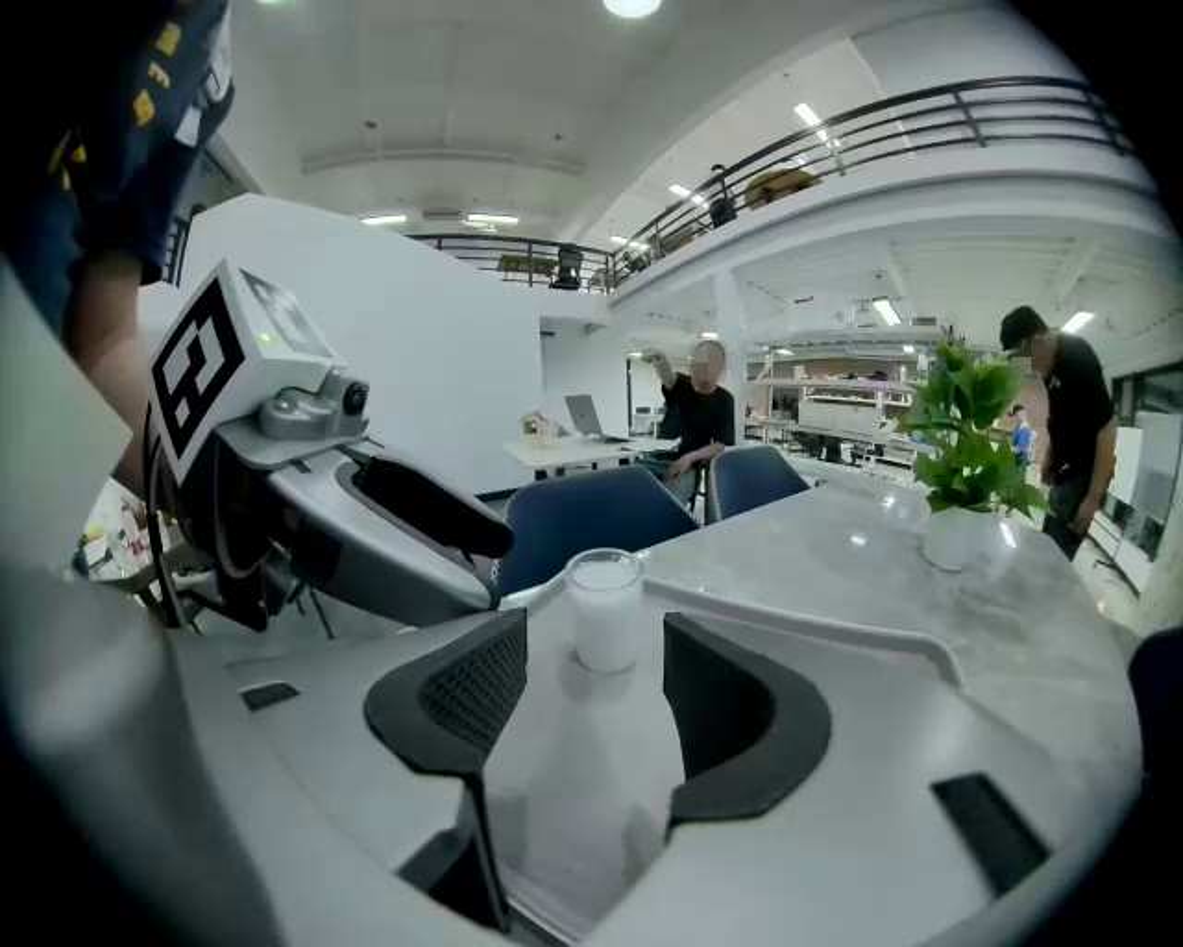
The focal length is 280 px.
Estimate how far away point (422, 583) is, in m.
0.10
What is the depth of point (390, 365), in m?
2.11
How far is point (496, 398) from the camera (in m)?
2.72
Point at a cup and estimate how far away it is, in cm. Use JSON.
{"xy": [605, 602], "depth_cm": 17.4}
